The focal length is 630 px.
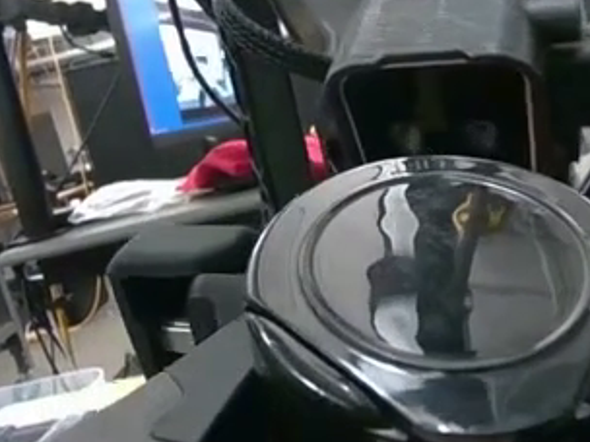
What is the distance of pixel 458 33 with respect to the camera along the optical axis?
13.5 cm

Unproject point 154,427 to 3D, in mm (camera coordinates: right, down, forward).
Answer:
(-14, 20, 64)

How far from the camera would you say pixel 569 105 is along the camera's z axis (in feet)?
0.463

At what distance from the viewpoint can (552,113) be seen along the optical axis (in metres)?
0.140

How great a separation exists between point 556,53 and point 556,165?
1.09 inches

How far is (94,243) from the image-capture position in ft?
3.061

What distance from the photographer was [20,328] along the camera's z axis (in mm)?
3327

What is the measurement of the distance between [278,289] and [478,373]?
0.083 ft

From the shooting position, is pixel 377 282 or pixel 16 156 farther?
pixel 16 156

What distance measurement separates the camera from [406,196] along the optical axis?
8.2 cm

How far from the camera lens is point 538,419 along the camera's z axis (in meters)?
0.059

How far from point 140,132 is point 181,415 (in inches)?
34.55

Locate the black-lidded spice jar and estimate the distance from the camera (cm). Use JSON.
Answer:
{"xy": [449, 274], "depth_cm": 7.3}

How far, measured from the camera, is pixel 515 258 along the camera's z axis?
0.240ft

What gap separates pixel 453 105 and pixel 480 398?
96 millimetres

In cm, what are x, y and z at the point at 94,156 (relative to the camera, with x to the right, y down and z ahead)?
(-35.2, -11.6, 115.9)

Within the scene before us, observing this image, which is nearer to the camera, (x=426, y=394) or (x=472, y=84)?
(x=426, y=394)

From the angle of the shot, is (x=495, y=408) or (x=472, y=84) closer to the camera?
(x=495, y=408)
